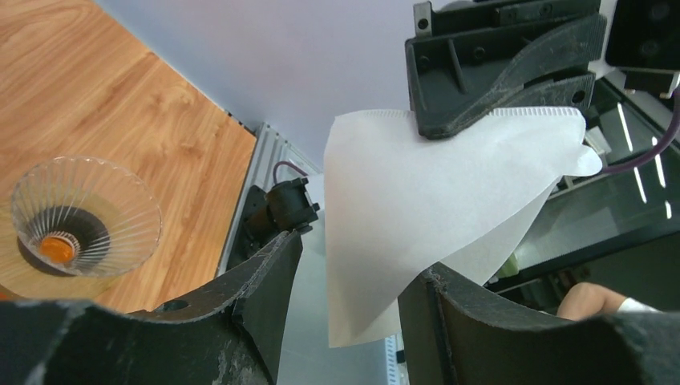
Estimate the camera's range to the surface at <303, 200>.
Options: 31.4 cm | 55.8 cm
55.8 cm

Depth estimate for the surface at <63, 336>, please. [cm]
3.2 cm

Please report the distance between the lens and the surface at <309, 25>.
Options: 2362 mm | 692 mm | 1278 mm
692 mm

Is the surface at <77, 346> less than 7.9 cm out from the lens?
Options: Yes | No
Yes

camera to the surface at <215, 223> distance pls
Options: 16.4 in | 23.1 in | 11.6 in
23.1 in

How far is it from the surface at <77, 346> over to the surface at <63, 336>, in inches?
0.1 in

